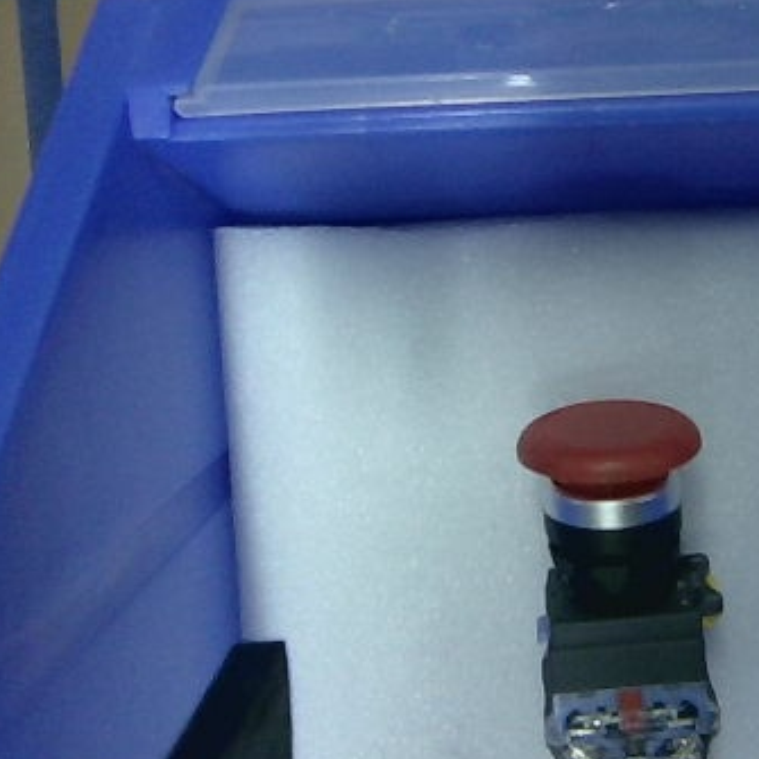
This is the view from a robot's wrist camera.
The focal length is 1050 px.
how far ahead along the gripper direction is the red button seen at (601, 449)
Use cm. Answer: The red button seen at (601, 449): 5.0 cm.
